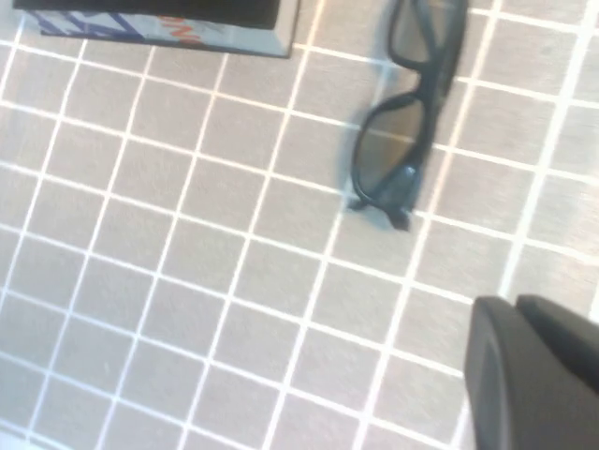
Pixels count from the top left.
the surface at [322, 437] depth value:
32 centimeters.
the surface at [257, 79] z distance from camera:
35 centimeters.
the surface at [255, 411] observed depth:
33 centimeters.
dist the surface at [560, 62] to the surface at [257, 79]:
17 centimeters.
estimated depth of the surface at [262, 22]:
31 centimeters.
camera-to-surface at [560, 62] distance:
31 centimeters.
